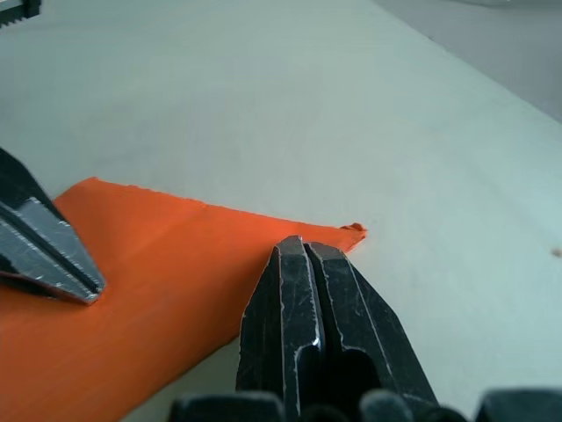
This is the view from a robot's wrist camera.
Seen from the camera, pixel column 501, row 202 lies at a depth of 12.4 centimeters.
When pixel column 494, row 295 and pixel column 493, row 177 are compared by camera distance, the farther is pixel column 493, row 177.
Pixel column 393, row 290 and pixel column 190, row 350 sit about 5.9 centimeters from each other.
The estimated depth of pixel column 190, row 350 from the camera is 8.8 centimeters.
